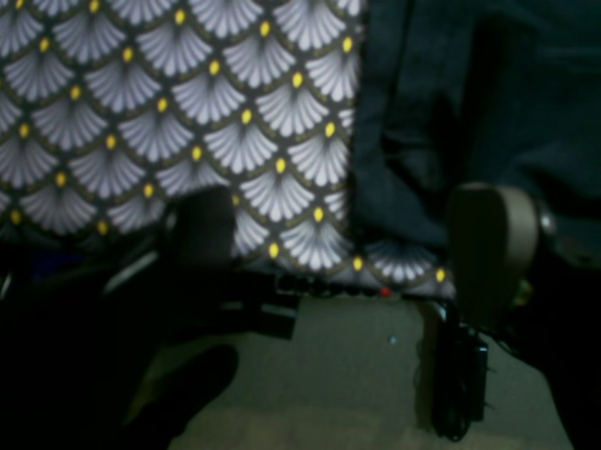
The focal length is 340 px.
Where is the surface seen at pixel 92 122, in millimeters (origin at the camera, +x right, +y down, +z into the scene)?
(-95, -47, 170)

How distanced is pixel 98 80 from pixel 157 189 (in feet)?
0.18

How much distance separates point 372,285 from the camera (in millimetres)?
160

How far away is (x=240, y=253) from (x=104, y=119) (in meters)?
0.09

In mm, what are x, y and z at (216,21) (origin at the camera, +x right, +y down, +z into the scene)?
(-38, -93, 162)

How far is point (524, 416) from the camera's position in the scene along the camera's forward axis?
32.77 inches

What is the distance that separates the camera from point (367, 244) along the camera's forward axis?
15.6cm

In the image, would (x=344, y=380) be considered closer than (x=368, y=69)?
No

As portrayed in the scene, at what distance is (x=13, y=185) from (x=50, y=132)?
0.03 m

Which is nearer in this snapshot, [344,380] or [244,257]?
[244,257]

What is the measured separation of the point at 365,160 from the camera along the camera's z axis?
0.14 m

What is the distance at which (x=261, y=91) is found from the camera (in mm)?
161

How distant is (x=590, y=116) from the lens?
127mm

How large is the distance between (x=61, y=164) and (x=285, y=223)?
107mm

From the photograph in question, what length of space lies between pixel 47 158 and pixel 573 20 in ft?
0.80

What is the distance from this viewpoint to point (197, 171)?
0.17 meters

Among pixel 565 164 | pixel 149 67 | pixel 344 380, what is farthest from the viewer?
pixel 344 380

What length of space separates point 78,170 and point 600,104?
0.23 m

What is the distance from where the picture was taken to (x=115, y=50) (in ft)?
0.55

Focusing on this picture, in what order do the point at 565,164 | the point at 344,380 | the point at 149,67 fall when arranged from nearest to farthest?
the point at 565,164
the point at 149,67
the point at 344,380

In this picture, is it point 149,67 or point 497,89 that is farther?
point 149,67

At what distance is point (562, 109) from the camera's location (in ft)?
0.42

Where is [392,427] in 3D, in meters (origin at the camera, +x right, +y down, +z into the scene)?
(0.253, 0.558, 0.903)
